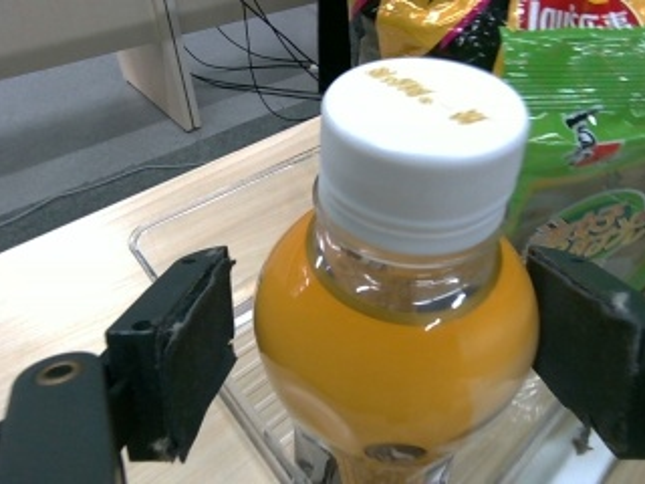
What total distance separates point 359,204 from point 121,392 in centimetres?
4.5

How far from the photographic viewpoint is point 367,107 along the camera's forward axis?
59 mm

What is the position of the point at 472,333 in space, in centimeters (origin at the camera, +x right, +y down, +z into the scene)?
(2.3, 1.4, 6.6)

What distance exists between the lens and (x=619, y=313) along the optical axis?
68 millimetres

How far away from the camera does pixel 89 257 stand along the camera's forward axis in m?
0.277

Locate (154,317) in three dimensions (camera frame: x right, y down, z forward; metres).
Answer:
(-0.027, 0.012, 0.071)

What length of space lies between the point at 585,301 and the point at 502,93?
0.040m

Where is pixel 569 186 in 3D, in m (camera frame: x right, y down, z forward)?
(0.080, -0.018, 0.138)

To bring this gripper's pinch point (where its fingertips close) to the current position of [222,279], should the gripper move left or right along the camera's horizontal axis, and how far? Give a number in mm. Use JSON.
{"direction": "left", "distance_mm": 35}

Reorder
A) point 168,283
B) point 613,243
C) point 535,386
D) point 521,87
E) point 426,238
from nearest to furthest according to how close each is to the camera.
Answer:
point 426,238, point 168,283, point 521,87, point 613,243, point 535,386

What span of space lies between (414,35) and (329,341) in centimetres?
11.5

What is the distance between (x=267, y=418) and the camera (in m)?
0.205

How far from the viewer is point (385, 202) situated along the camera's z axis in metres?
0.058

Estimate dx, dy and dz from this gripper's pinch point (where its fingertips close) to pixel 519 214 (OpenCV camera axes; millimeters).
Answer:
(50, -17, 29)

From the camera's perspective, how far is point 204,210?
309mm

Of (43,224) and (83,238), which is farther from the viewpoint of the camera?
(43,224)

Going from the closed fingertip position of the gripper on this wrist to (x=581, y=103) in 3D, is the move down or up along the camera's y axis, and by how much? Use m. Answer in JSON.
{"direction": "up", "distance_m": 0.047}

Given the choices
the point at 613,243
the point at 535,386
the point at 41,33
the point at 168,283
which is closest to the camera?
the point at 168,283

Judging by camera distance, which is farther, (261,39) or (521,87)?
(261,39)

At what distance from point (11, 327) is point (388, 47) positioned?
23.8cm

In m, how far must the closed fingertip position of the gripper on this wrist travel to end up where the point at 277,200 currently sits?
0.213

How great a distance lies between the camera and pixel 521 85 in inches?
4.62

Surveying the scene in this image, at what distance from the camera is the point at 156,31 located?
4.277 feet

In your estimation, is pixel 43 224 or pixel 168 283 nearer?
pixel 168 283

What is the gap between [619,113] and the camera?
0.408 feet

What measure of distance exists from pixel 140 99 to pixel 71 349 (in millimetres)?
1715

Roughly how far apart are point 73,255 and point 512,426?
0.267 m
